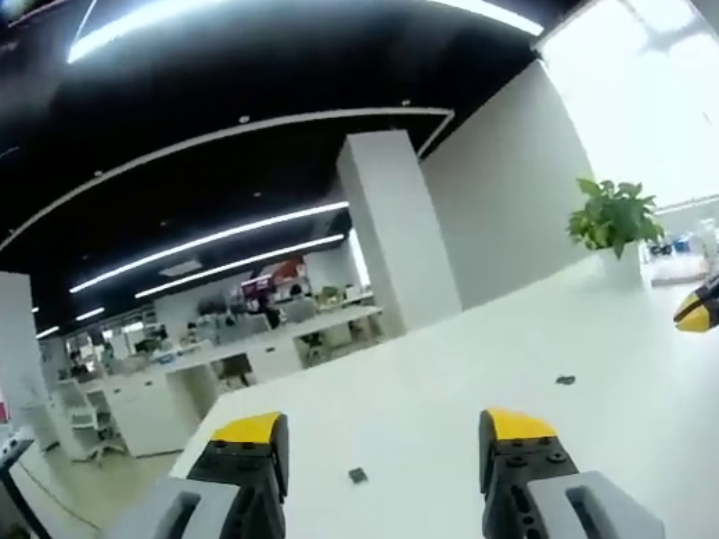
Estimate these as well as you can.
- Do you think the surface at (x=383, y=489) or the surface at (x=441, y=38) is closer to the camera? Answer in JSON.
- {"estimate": "surface at (x=383, y=489)"}
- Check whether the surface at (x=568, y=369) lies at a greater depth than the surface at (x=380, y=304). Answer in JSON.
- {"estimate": false}
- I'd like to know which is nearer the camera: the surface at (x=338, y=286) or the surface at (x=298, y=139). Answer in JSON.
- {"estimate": "surface at (x=298, y=139)"}
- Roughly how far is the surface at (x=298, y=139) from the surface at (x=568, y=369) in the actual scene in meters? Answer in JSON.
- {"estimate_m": 2.80}
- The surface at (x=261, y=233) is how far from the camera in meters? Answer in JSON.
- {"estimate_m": 4.37}
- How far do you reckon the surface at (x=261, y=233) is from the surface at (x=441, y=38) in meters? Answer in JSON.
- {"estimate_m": 3.67}
